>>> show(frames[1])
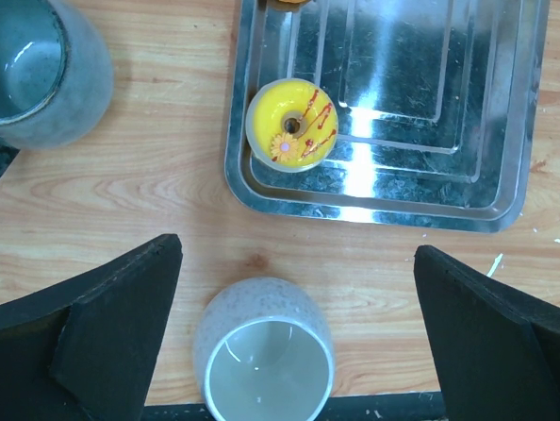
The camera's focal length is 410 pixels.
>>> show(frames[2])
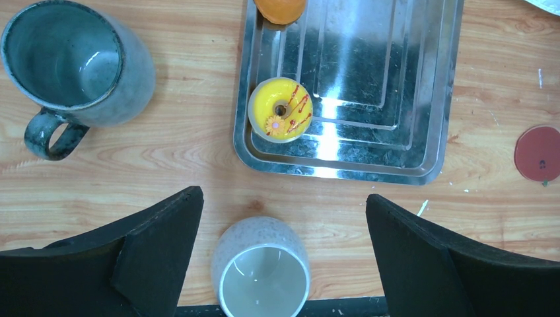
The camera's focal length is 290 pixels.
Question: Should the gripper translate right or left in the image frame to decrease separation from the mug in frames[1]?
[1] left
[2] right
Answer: [1] left

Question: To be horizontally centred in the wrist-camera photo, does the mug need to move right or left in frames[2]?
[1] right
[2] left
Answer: [1] right

